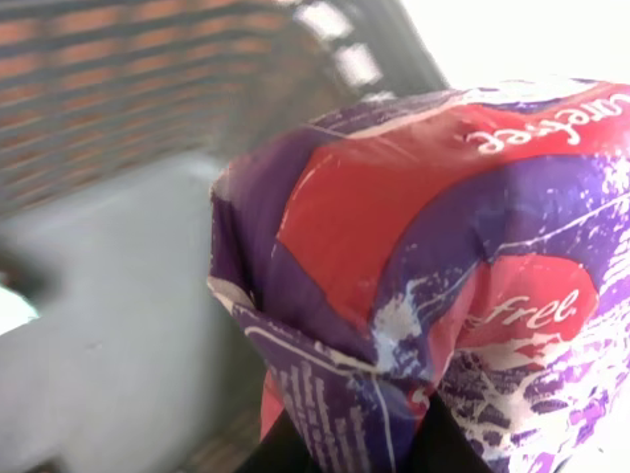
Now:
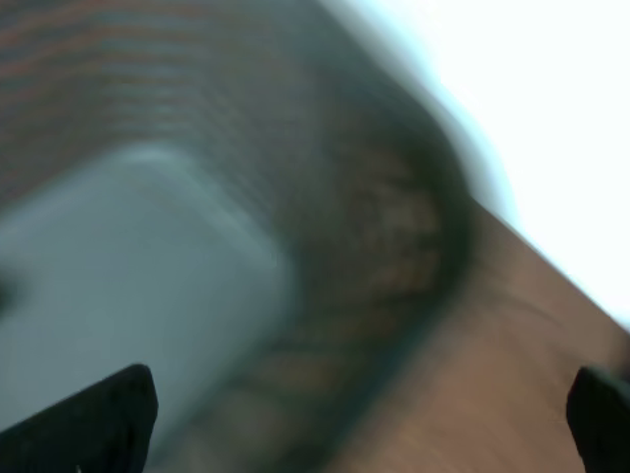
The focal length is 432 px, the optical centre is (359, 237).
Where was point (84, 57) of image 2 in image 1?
[191, 84]
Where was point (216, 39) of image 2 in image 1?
[318, 100]
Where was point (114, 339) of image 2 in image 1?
[131, 349]
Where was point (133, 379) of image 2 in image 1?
on the gripper
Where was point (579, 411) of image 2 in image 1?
on the gripper
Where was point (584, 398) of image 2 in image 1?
on the gripper
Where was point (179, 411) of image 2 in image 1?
[186, 428]
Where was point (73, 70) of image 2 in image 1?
[176, 93]
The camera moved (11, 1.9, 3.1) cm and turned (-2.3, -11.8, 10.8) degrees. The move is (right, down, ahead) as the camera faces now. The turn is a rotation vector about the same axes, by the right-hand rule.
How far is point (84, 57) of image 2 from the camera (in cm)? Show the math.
Match in image 1: (191, 84)
Lens distortion: small
Without the rotation = (191, 84) rotated by (2.3, 11.8, -10.8) degrees = (260, 99)
Disparity in x = 260 − 84 = 176 px
Pixels from centre = 260 − 359 = -99 px
Depth = (focal length × move right − pixels from centre × move ahead) / disparity = (432 × 11 − (-99) × 3.1) / 176 = (4752 − (-306.9)) / 176 = 5058.9 / 176 = 28.7 cm
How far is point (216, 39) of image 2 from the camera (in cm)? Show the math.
Match in image 1: (318, 100)
Lens distortion: small
Without the rotation = (318, 100) rotated by (2.3, 11.8, -10.8) degrees = (380, 83)
Disparity in x = 380 − 216 = 164 px
Pixels from centre = 380 − 359 = 21 px
Depth = (focal length × move right − pixels from centre × move ahead) / disparity = (432 × 11 − 21 × 3.1) / 164 = (4752 − 65.1) / 164 = 4686.9 / 164 = 28.6 cm
